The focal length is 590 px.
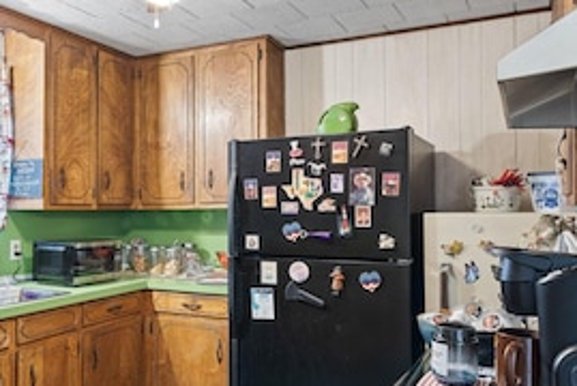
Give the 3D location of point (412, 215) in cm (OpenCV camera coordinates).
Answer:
(50, 10, 263)

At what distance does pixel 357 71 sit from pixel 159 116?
4.06ft

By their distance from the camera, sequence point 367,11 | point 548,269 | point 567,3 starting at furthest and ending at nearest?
point 367,11
point 567,3
point 548,269

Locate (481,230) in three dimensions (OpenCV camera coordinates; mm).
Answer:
(762, 160, 2578)

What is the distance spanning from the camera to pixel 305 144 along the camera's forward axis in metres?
2.72

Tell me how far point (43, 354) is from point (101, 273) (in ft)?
2.33

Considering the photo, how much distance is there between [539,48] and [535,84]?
0.33m

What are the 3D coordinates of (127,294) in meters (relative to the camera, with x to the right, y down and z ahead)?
(-0.89, 0.56, 3.09)

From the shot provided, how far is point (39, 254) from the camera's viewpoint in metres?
3.06

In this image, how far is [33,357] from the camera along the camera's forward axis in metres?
2.44

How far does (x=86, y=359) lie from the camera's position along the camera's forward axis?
2.76m

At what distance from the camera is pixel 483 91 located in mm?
3378

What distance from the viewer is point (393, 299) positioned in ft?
8.30

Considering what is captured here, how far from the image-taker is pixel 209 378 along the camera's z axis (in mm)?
3053

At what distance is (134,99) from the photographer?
373cm

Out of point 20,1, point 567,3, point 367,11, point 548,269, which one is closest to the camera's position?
point 548,269

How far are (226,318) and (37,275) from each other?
3.59 feet

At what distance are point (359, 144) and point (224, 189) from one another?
1.11m

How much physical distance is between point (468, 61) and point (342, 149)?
116cm

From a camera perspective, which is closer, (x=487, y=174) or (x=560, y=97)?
(x=560, y=97)

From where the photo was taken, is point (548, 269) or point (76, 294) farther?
point (76, 294)

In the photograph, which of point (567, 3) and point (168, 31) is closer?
point (567, 3)

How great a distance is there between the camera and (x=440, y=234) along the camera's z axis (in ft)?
8.57
